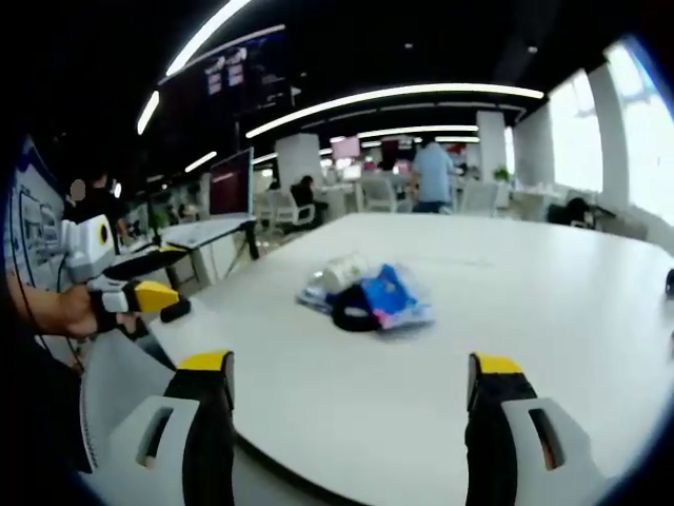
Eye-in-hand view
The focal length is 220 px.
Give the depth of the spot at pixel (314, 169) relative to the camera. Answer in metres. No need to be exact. 5.1m.
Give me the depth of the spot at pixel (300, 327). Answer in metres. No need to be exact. 0.4m.
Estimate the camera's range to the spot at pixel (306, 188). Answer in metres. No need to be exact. 3.4m.
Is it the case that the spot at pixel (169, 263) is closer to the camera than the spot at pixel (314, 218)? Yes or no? Yes.
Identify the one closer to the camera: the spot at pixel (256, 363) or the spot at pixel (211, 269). The spot at pixel (256, 363).
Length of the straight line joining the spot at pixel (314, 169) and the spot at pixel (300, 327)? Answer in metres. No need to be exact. 5.3m.
